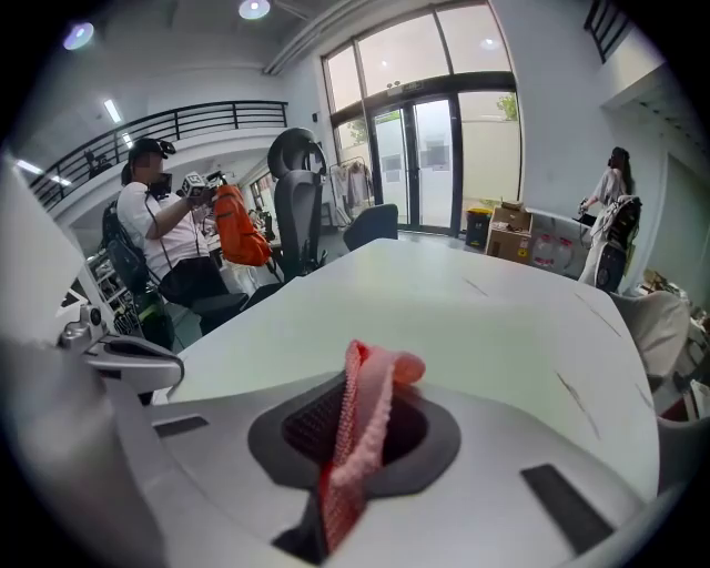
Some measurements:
Question: The spot at pixel (287,270) vs the spot at pixel (301,280): is the first one nearer the camera? Return JSON.
Answer: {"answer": false}

Question: Distance of the spot at pixel (430,254) from the lens? Give it in millimetres. Return JSON.
Answer: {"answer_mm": 415}

Question: Please tell me the depth of the spot at pixel (454,175) as seen from the camera. Give it in millimetres. Return JSON.
Answer: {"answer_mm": 2203}

Question: Along the viewing direction, how far away is the spot at pixel (442,314)? Give it in millimetres. Return JSON.
Answer: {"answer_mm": 234}

Question: Which is closer to the camera if you compare the spot at pixel (296,342) and the spot at pixel (509,249)? Return JSON.
Answer: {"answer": "spot at pixel (296,342)"}

Question: Estimate, in the real 3D scene, the distance from the spot at pixel (509,249) to the spot at pixel (296,342). Give it in millimetres. Return JSON.
Answer: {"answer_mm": 2282}

